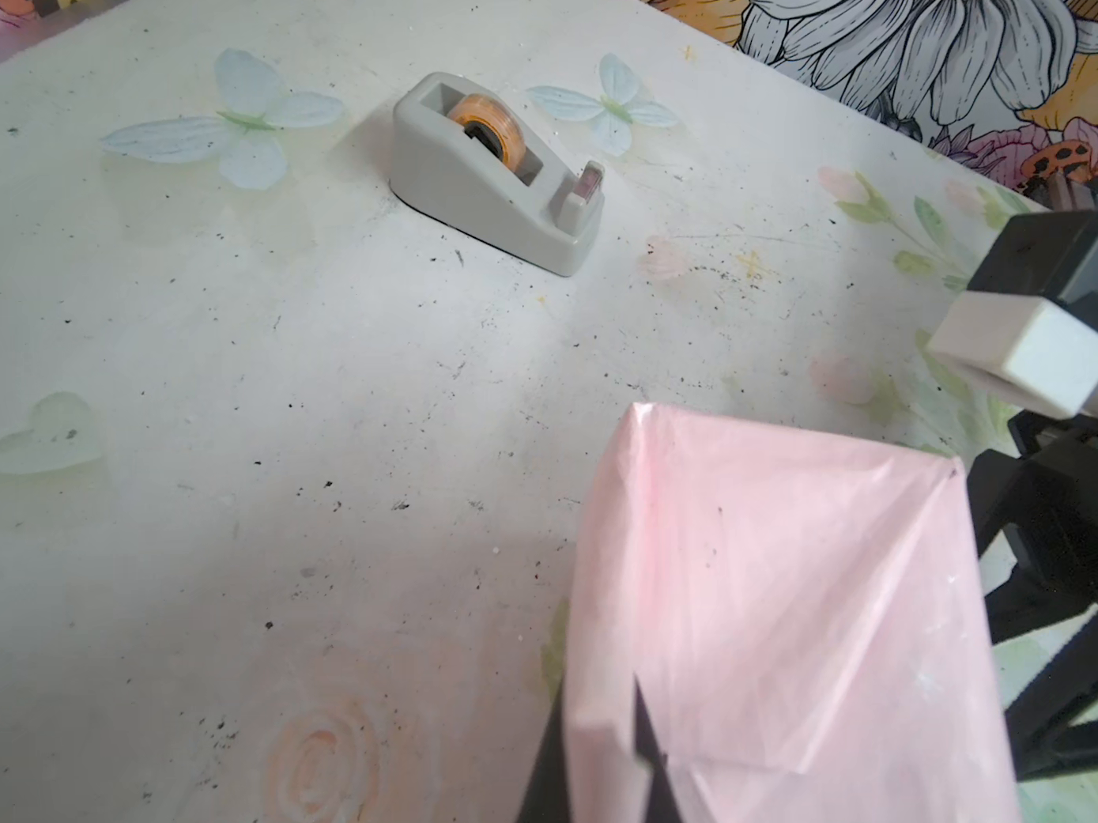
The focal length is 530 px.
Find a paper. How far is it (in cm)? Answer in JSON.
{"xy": [780, 594], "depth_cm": 10.3}
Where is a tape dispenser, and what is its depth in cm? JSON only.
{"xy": [484, 167], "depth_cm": 27.6}
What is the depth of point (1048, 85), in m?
0.501
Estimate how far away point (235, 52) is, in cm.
33.1
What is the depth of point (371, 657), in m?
0.196
